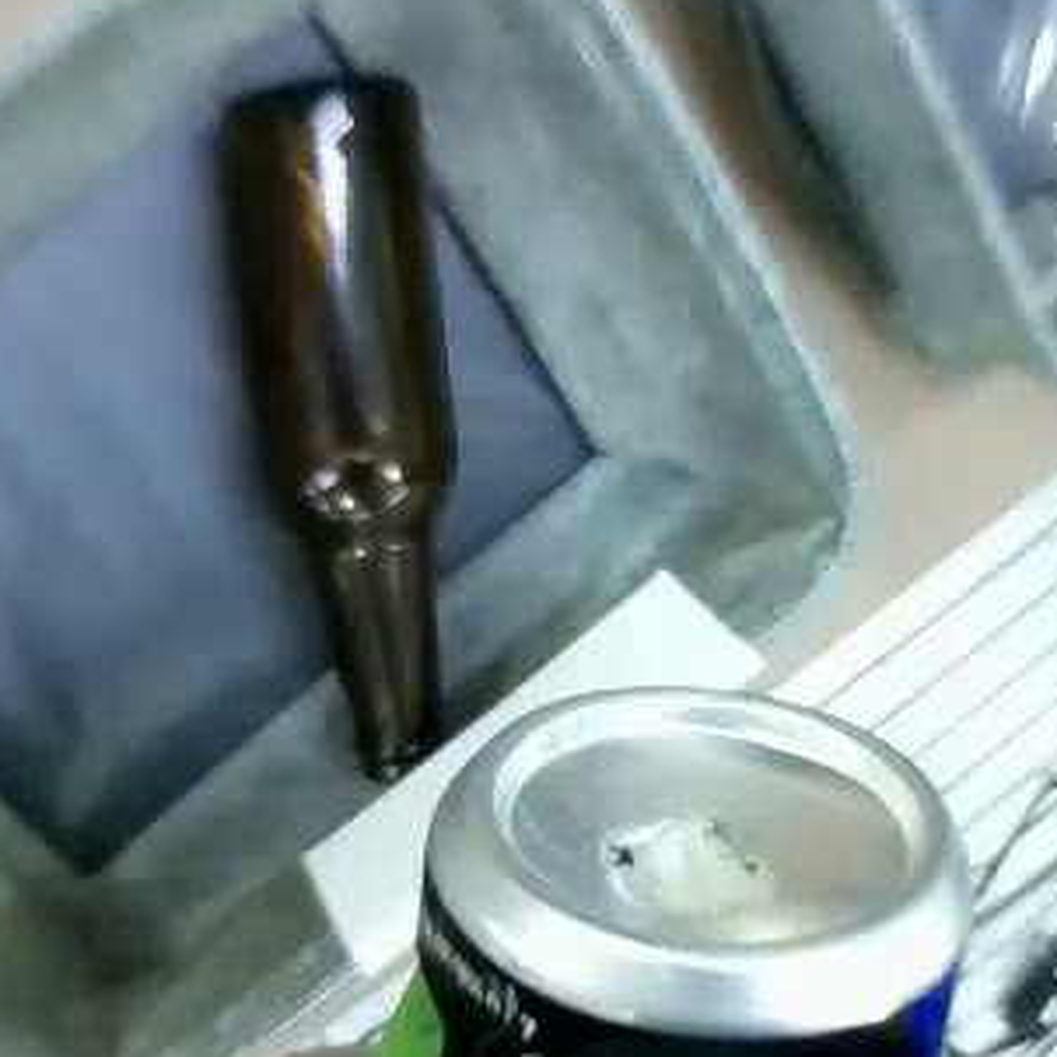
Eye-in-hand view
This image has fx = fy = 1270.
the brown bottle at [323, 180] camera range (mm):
289
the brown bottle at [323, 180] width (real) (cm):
4.9
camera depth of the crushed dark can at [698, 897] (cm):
11.9
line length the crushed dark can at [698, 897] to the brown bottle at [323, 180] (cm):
23.2
